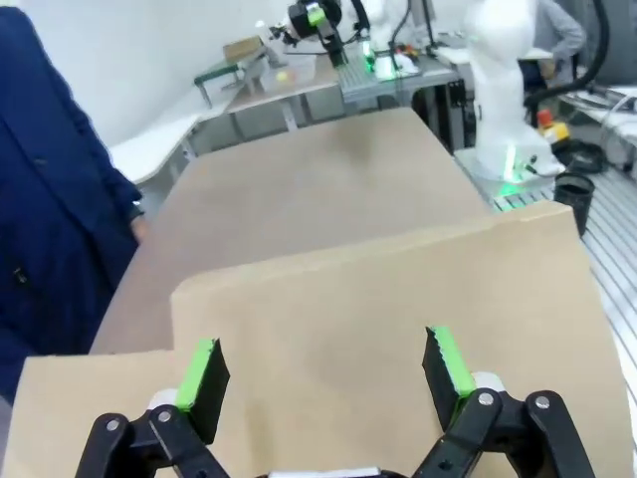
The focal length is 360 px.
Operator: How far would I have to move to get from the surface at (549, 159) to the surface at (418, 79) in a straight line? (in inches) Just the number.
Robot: 40.4
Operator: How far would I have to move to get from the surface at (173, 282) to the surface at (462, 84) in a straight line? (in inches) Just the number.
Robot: 71.3
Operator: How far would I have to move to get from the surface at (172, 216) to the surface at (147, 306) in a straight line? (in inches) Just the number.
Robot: 9.5
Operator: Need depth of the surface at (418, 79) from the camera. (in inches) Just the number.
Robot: 60.6
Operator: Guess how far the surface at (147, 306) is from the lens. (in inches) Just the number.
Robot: 18.6
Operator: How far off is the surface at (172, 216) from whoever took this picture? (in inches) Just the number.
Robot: 26.1
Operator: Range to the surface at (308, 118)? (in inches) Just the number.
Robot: 101.7
